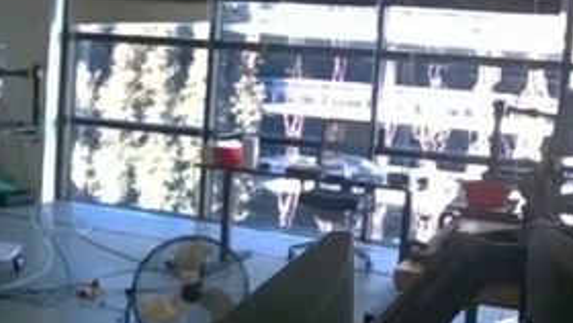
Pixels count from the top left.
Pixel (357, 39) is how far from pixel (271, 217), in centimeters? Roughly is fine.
140
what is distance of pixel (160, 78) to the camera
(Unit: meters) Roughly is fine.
5.22
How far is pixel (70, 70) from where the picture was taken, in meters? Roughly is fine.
5.51
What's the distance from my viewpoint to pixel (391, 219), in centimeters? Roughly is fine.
441
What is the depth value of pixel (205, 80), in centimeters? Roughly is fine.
509
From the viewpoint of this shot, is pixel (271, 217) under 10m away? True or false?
true
